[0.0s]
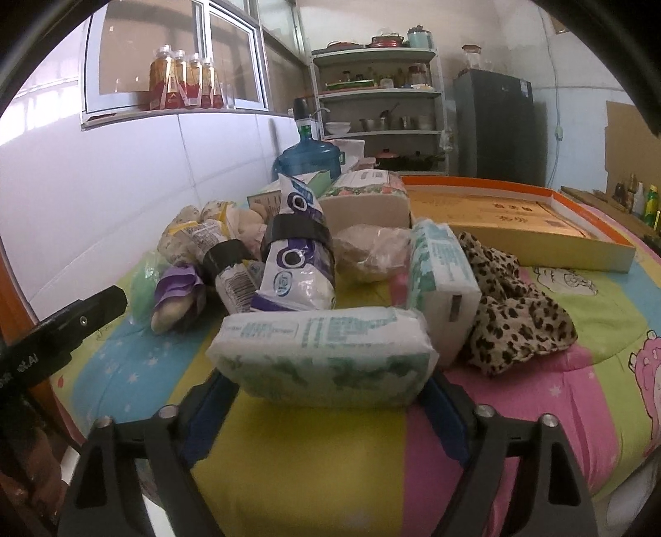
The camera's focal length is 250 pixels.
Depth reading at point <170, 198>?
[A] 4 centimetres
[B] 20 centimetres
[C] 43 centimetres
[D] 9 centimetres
C

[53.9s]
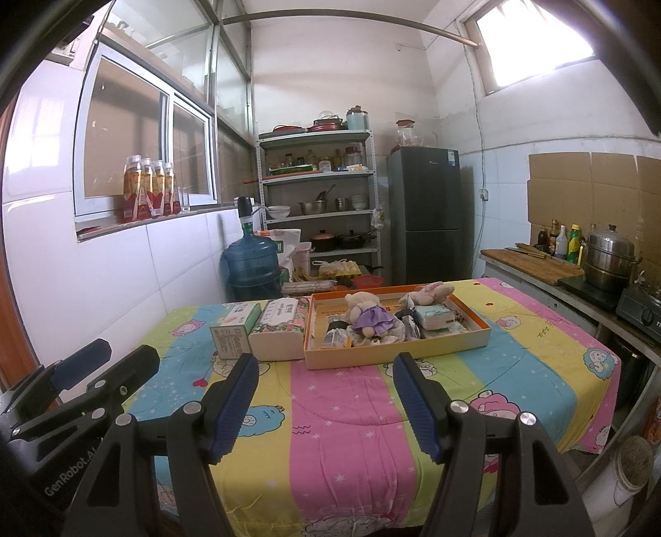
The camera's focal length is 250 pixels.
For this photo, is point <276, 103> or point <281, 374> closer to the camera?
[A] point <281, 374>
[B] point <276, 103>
A

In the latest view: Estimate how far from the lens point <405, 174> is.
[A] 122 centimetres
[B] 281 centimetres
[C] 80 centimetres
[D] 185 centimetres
D

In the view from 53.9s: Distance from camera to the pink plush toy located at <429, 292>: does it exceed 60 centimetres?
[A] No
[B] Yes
A

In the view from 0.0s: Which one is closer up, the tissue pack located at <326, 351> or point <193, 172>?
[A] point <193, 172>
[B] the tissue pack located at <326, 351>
B

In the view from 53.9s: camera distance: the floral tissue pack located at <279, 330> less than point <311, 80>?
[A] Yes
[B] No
A

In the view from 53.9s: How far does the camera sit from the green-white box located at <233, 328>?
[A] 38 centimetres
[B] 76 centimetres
A

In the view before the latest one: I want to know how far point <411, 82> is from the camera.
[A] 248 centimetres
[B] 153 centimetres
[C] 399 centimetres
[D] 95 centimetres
B

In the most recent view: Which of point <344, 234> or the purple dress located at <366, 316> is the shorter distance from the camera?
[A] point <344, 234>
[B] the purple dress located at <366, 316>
B

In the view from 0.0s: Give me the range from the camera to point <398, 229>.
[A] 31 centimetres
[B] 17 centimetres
B

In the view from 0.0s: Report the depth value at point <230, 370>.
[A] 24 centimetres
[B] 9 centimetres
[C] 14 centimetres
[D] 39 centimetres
B

